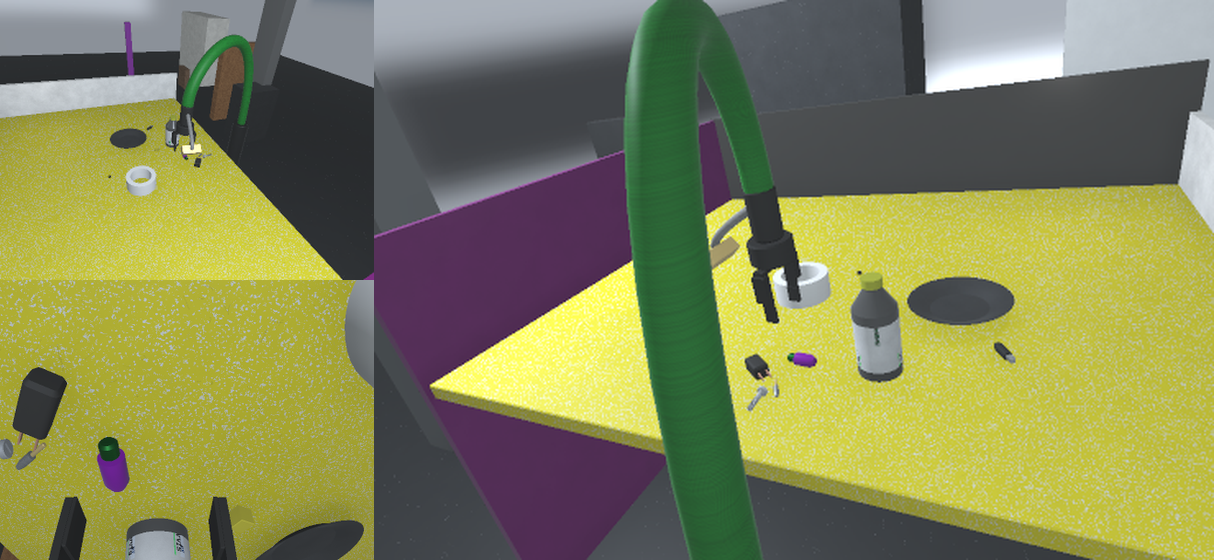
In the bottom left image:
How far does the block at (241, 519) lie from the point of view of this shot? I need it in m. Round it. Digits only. 0.24
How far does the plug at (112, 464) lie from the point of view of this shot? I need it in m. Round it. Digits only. 0.18
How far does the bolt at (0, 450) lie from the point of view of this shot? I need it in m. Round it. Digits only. 0.17
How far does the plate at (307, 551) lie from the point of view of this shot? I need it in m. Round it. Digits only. 0.34
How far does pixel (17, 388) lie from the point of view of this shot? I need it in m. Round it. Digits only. 0.16
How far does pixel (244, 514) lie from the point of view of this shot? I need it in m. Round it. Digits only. 0.25
